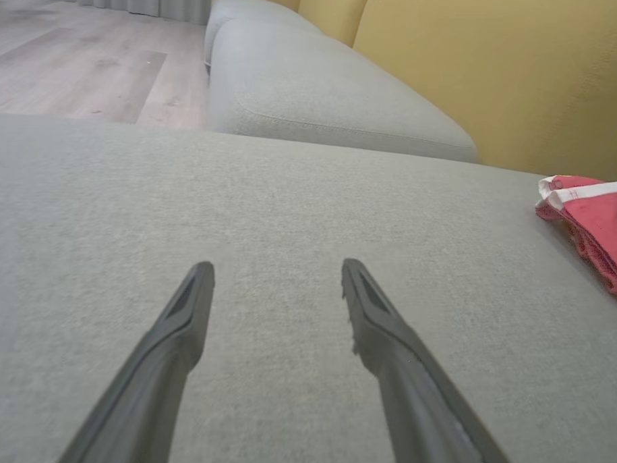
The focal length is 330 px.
Looking through the camera, the surface at (208, 387) is about 14.8 centimetres away.
The scene depth at the surface at (73, 26) is 214.8 centimetres.
From the lens, the surface at (409, 189) is about 35.4 centimetres away.
Measured from the camera, the surface at (215, 362) is 15.7 centimetres away.
The real-world distance between the surface at (567, 73) and the surface at (215, 362) is approximately 80.4 centimetres.
